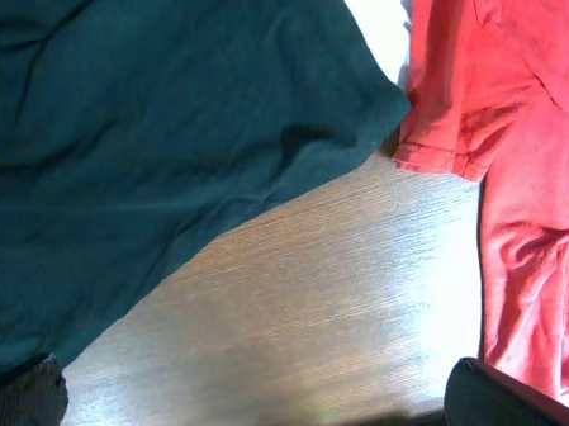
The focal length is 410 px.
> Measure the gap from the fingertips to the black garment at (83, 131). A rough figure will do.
31 cm.
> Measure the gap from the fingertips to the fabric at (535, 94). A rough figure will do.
32 cm.
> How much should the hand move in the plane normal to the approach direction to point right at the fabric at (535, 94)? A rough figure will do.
20 cm right; 4 cm up.
